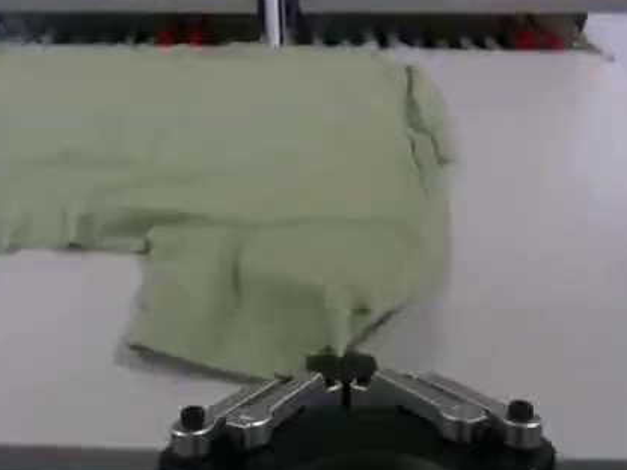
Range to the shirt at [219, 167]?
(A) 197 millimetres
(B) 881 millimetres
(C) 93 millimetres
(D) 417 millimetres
D
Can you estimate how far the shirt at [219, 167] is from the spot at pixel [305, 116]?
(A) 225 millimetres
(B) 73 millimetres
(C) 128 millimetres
C
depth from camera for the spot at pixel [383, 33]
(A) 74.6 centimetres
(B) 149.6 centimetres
B
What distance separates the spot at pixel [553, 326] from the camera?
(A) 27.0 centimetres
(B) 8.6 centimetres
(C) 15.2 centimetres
A
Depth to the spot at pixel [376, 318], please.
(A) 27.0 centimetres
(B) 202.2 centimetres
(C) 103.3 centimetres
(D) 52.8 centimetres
A
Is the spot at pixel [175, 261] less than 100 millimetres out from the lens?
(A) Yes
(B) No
B
